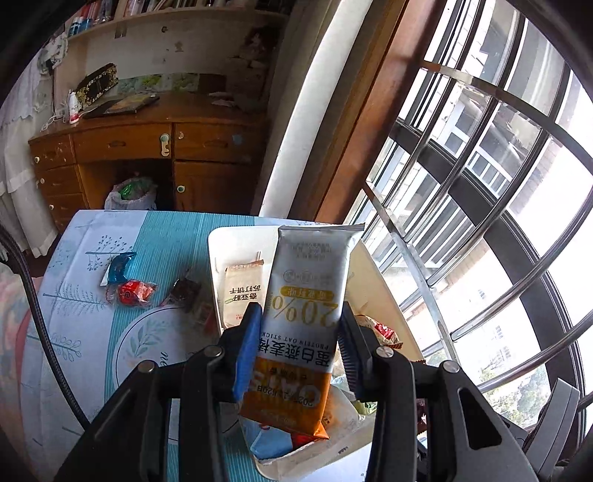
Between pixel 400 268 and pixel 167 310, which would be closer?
pixel 167 310

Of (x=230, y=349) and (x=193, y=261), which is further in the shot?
(x=193, y=261)

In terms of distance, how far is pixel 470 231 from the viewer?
1.019 ft

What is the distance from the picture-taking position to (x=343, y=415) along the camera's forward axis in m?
0.168

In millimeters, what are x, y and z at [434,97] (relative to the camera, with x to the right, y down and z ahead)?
(368, -407, 415)

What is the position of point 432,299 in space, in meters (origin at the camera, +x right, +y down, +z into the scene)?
(0.259, 0.090, 0.370)

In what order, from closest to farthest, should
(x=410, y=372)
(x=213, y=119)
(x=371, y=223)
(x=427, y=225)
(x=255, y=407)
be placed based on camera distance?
1. (x=410, y=372)
2. (x=255, y=407)
3. (x=427, y=225)
4. (x=371, y=223)
5. (x=213, y=119)

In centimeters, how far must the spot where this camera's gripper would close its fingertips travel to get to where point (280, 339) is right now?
2.7

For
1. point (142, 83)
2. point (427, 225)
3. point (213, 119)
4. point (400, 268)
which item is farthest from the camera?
point (142, 83)

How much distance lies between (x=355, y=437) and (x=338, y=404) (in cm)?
3.9

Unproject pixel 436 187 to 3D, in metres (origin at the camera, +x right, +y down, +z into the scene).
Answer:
(0.288, -0.130, 0.389)

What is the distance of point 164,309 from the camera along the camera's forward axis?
29.0cm

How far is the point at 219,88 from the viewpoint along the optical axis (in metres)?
0.945

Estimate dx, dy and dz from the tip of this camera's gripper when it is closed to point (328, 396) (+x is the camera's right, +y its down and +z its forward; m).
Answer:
(0.033, 0.109, 0.061)

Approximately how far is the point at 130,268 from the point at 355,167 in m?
0.584

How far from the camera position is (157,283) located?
0.312 m

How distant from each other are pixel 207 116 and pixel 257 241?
59.8cm

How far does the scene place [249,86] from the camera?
0.882m

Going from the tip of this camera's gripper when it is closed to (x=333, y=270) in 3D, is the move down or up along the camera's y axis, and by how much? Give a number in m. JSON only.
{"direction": "up", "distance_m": 0.025}

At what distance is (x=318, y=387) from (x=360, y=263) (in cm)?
30.2

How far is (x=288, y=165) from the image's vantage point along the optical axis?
0.612m

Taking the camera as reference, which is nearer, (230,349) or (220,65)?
(230,349)

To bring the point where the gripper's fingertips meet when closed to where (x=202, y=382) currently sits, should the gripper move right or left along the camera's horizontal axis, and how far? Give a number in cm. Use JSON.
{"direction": "left", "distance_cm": 2.9}

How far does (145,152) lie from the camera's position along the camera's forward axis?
66.7 cm

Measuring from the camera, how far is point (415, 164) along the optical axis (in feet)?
1.421

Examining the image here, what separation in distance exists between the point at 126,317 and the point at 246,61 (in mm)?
1154

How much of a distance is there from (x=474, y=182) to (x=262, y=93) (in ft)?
3.325
